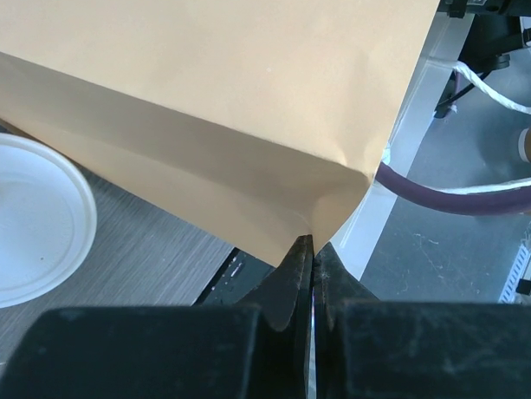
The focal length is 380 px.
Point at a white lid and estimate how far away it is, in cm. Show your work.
Position in the image: (22, 206)
Edge pixels: (23, 139), (23, 301)
Apparent span = 301 − 139 = 162 px
Actual span ≈ 8.3 cm
Depth = focal length × actual span / apparent span = 380 × 8.3 / 162 = 19.5 cm
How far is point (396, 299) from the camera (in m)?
0.497
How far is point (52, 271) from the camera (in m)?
0.197
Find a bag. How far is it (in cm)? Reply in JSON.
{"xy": [216, 94], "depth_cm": 12.0}
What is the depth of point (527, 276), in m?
0.716
